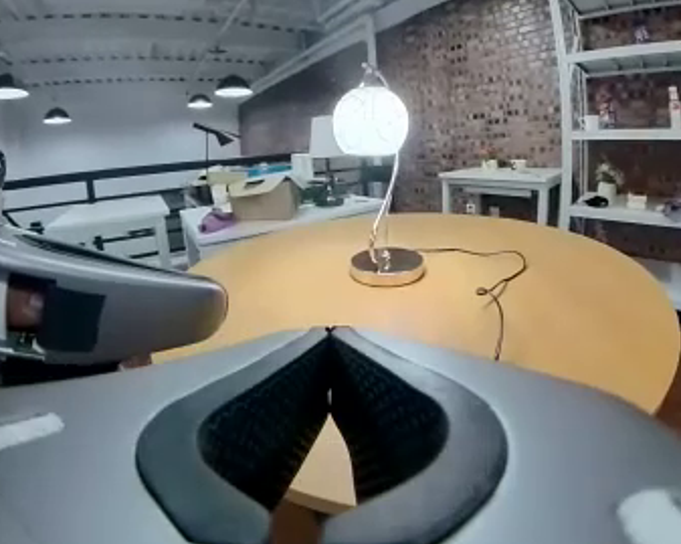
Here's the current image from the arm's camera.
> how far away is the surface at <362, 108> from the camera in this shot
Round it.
0.4 metres.
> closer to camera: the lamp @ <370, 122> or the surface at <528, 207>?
The lamp @ <370, 122>.
